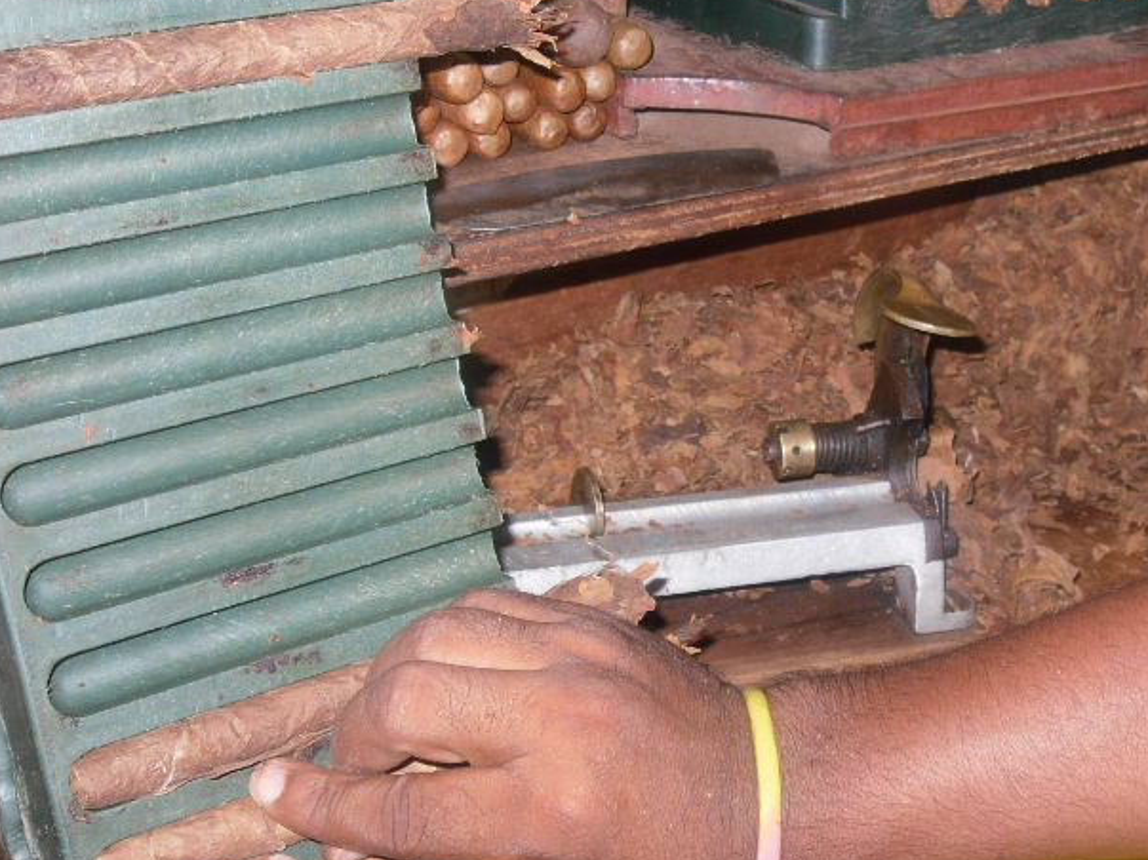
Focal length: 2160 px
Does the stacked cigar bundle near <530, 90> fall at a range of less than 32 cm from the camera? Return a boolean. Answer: false
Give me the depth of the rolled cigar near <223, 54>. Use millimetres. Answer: 526 mm
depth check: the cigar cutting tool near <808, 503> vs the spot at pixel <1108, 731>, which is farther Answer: the cigar cutting tool near <808, 503>
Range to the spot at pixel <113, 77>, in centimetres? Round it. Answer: 51 cm
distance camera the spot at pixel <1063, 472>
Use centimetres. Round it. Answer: 89 cm
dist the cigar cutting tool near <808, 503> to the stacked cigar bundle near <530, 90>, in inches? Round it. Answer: 7 in
